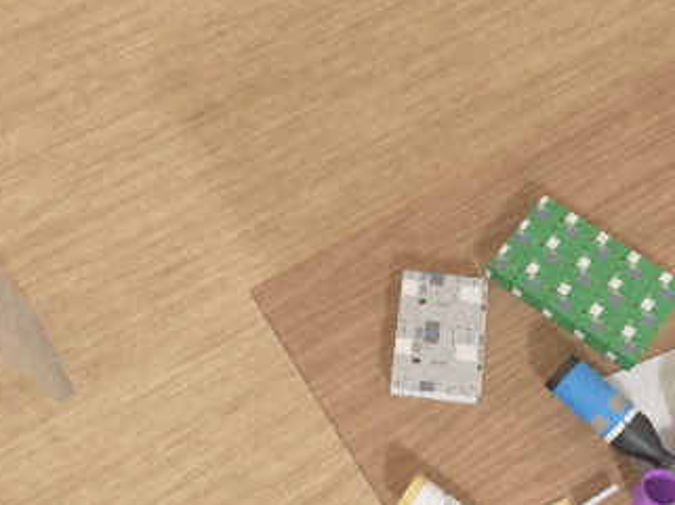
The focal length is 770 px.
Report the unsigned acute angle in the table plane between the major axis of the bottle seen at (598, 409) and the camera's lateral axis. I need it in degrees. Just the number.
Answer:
47
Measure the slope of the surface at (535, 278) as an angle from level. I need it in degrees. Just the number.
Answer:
1
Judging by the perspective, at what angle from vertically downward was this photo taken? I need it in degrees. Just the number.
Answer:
29
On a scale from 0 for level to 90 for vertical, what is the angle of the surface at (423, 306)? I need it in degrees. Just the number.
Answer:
0
